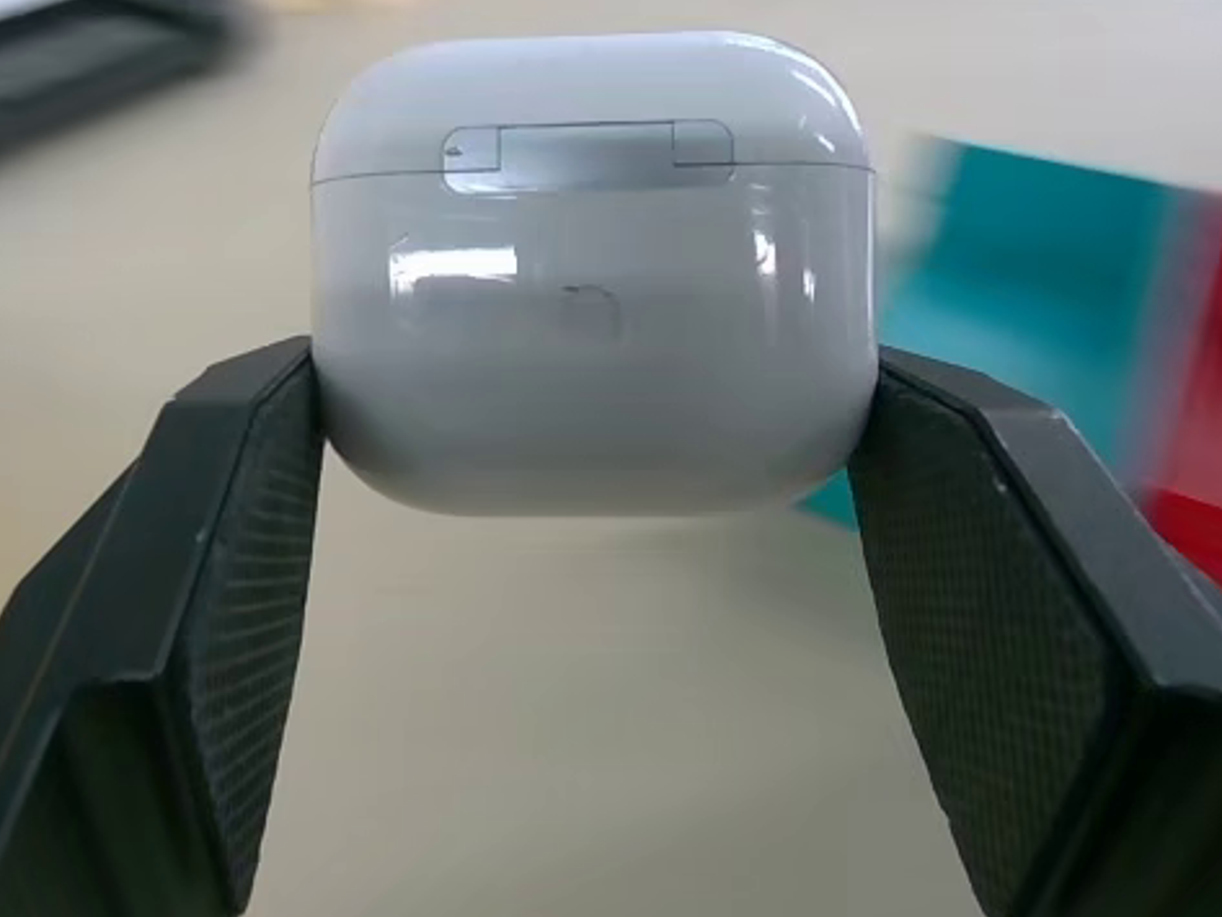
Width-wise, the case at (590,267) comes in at 5.1 cm.
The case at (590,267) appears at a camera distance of 8.8 cm.
